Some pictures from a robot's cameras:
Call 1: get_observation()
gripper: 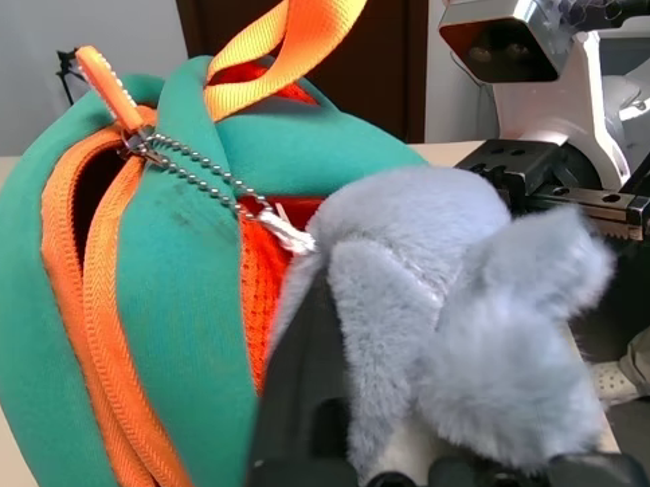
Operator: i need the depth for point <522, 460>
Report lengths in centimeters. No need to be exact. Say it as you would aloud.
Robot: seven centimetres
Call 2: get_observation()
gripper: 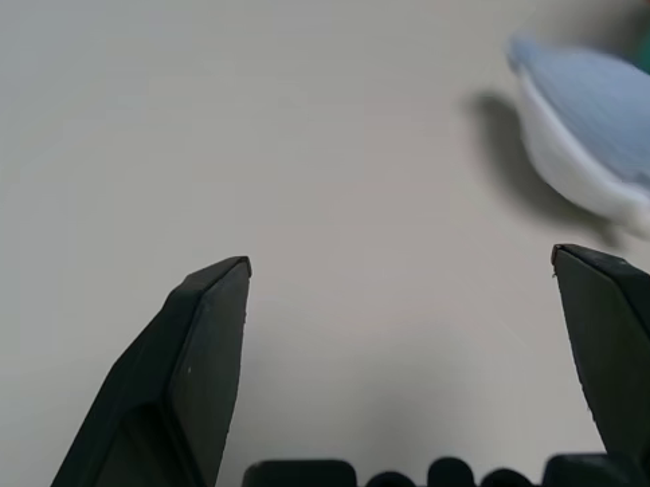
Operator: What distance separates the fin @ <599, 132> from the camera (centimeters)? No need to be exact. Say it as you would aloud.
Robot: twenty-four centimetres
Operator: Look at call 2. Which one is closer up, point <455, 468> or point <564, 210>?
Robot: point <455, 468>
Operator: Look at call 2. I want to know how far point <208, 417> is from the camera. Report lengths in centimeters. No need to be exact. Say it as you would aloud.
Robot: ten centimetres
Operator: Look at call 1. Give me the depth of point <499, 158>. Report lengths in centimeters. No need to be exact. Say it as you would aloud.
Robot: twenty-three centimetres
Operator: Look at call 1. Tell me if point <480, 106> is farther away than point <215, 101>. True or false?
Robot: true
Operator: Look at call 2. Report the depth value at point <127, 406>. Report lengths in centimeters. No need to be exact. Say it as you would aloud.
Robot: eight centimetres
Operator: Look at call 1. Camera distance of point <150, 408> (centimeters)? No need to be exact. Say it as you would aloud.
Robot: thirteen centimetres
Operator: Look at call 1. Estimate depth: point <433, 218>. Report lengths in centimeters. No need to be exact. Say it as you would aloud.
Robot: ten centimetres
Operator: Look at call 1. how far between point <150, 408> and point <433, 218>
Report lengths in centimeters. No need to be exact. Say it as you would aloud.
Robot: eight centimetres
